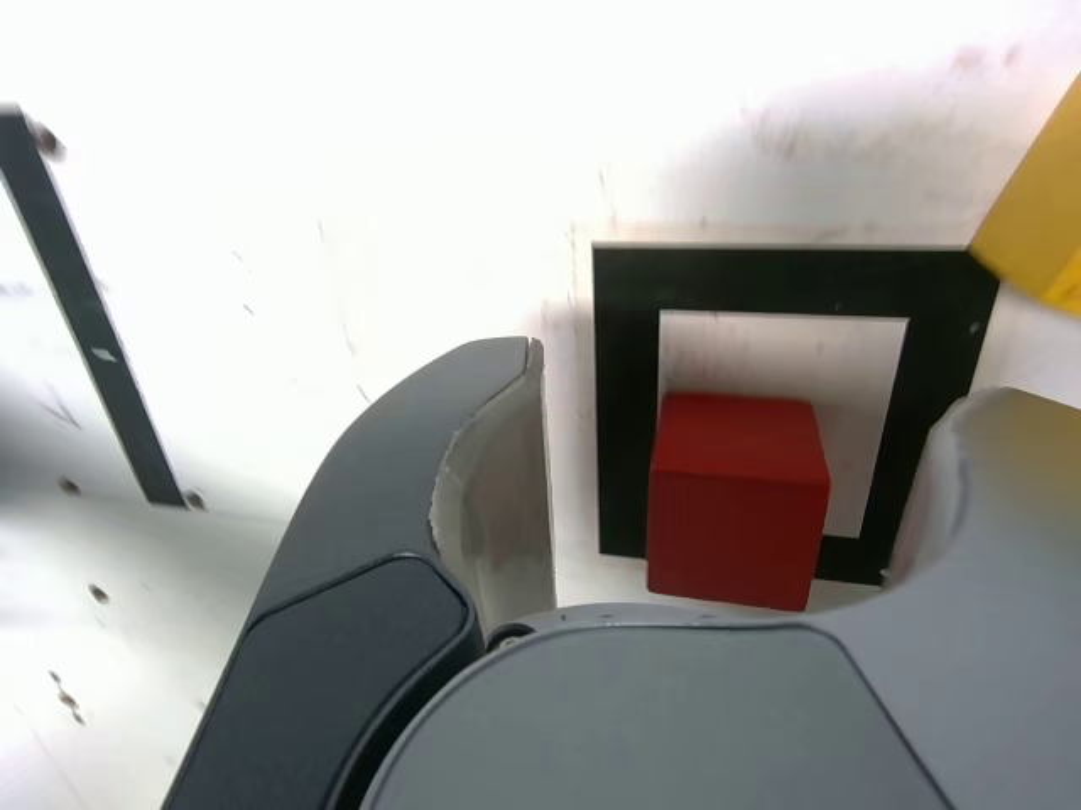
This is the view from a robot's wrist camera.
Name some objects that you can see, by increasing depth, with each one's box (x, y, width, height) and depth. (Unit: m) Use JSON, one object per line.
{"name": "yellow block", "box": [971, 79, 110, 235], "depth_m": 0.131}
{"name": "red cube", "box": [647, 393, 184, 218], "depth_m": 0.152}

